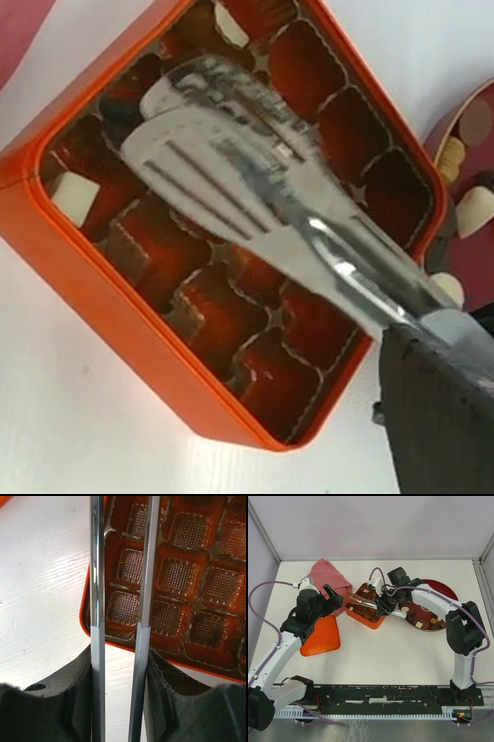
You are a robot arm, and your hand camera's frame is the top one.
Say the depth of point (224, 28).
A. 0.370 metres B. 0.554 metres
A
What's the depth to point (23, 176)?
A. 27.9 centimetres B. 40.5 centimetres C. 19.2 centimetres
A
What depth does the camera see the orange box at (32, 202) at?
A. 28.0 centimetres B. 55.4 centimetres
A
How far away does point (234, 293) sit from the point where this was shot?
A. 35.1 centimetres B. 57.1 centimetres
A
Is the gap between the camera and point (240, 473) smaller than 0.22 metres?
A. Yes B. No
B
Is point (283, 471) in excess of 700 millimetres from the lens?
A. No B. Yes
A
